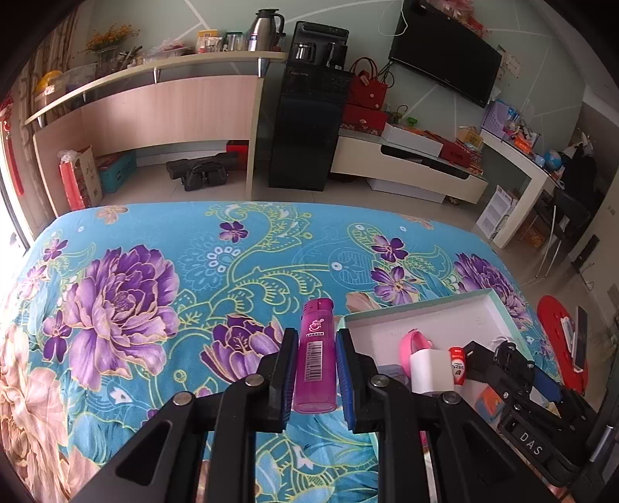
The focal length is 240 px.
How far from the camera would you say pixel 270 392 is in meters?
0.072

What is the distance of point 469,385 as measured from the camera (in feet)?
0.751

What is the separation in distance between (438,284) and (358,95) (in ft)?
4.237

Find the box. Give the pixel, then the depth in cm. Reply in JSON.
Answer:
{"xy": [421, 309], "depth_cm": 28.7}

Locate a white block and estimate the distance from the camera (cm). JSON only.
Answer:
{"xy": [431, 369], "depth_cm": 18.1}

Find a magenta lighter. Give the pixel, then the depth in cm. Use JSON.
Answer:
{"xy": [314, 360], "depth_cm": 10.5}

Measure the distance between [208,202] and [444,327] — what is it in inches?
16.80

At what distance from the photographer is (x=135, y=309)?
0.223 metres

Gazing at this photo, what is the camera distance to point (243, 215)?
35.3 cm

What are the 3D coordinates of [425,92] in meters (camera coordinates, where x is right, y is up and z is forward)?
(0.795, 1.285, 1.190)

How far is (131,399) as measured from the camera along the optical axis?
0.511ft

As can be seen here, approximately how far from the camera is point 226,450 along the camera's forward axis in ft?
0.144

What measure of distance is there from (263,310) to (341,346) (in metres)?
0.178

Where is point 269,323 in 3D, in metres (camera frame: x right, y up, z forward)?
(-0.049, -0.056, 0.256)

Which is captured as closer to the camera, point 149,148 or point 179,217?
point 179,217

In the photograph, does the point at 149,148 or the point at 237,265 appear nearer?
the point at 237,265

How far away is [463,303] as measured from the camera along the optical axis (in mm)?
318

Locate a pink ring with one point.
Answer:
(416, 342)

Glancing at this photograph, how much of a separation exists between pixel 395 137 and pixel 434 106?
1.966 feet

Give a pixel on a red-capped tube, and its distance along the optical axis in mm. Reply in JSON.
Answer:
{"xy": [458, 363], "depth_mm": 230}

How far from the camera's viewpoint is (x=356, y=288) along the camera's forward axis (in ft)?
1.018

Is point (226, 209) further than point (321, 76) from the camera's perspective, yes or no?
No
